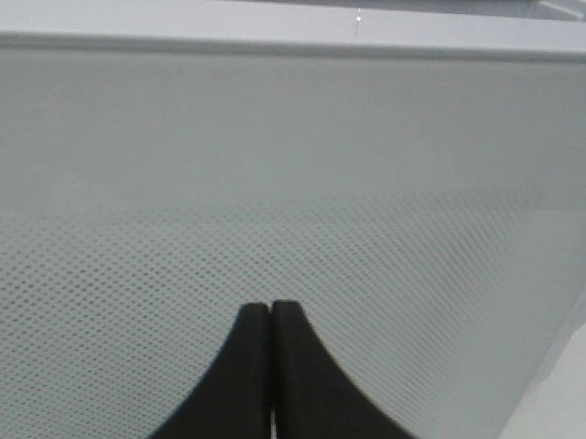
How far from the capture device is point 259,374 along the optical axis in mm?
89

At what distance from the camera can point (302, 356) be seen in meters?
0.093

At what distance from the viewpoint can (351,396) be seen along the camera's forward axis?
0.266ft

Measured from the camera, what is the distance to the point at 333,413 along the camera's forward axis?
76mm

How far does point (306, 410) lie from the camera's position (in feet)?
0.254

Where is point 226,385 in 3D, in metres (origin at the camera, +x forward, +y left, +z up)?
(0.085, 0.010, -0.026)

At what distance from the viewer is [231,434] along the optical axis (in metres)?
0.071

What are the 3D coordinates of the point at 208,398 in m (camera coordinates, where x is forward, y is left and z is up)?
(0.081, 0.013, -0.027)

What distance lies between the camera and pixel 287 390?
0.275 feet

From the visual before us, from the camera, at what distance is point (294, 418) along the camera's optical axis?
7.6 centimetres

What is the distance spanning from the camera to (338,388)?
0.083 m
